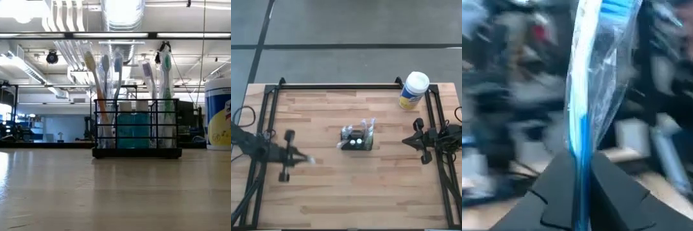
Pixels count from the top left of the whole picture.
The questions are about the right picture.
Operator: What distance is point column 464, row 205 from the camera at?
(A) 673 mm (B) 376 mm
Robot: (A)
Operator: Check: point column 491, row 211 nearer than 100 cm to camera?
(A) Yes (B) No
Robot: (A)
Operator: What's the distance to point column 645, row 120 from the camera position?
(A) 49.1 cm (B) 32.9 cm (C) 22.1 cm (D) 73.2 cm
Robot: (D)
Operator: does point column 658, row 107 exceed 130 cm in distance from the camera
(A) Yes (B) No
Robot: (B)
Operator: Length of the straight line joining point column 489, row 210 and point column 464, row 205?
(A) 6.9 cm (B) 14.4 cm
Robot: (A)
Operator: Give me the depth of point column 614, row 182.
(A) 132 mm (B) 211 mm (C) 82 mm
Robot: (C)
